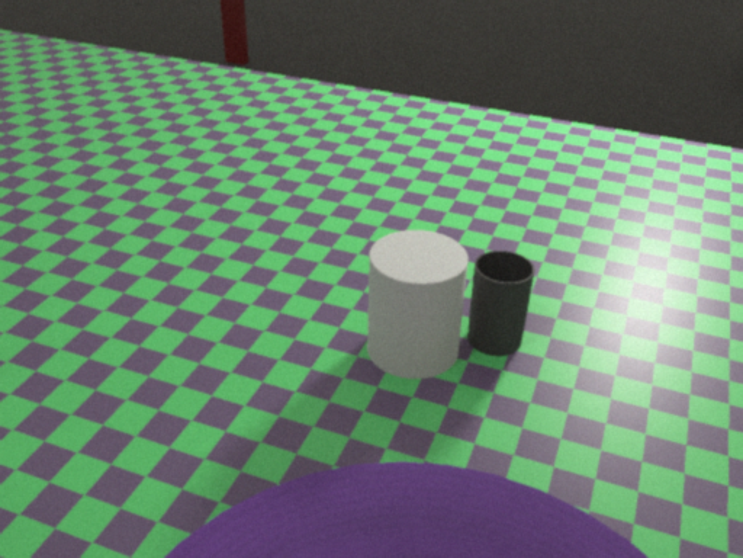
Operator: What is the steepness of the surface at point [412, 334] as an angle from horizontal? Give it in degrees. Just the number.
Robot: 90
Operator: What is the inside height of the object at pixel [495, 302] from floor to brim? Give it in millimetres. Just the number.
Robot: 41
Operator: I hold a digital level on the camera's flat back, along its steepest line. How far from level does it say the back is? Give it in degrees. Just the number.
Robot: 55
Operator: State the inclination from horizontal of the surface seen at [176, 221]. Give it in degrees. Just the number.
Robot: 0
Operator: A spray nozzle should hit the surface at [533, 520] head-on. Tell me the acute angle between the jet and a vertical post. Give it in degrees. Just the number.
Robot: 8
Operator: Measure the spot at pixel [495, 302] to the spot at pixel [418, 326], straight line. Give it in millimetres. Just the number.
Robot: 46
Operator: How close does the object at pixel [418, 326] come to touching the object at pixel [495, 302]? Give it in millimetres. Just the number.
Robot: 7
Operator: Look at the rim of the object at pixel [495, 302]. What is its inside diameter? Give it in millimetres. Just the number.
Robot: 30
